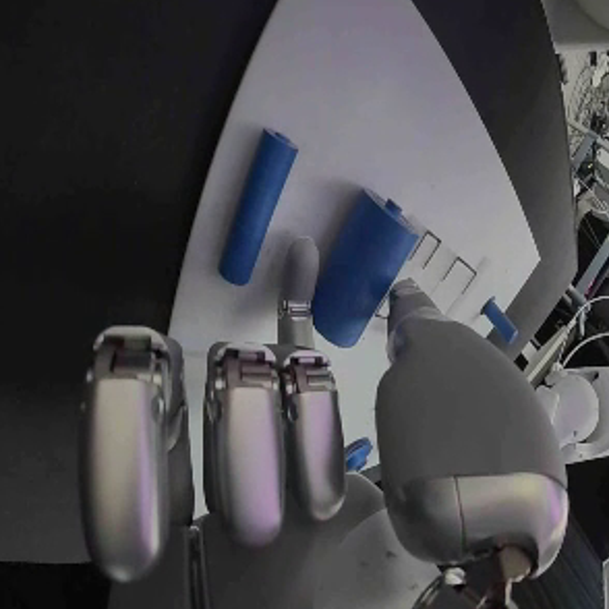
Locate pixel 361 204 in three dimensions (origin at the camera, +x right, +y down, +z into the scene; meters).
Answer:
(0.026, -0.038, 0.126)

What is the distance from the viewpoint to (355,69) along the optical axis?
100 mm

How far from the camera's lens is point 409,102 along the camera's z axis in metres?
0.12

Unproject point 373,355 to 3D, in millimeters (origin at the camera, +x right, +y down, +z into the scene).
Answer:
(57, 34, 224)

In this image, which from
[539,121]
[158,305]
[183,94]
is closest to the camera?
[183,94]

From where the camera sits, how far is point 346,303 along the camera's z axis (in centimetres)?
13.3

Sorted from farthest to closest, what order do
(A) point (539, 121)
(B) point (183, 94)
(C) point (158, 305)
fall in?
1. (A) point (539, 121)
2. (C) point (158, 305)
3. (B) point (183, 94)

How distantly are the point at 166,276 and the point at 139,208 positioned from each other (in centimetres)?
2.8

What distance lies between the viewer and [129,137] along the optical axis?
8.2 centimetres

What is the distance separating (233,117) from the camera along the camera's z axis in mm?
93

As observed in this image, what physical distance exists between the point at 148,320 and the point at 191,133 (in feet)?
0.23

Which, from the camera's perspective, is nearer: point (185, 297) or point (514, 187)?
point (185, 297)

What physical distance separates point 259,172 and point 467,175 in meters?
0.14

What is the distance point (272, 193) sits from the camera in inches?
3.93

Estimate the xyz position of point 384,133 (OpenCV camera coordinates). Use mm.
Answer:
(37, -67, 122)

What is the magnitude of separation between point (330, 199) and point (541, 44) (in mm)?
191

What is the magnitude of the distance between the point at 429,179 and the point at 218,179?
4.66 inches

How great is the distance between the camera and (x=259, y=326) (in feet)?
0.51

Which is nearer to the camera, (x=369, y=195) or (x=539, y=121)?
(x=369, y=195)

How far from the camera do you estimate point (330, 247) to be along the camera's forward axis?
14.6 cm

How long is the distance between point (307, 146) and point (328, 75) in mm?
25

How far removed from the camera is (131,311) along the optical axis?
0.385 ft

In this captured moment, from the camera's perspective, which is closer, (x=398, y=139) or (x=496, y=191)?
(x=398, y=139)
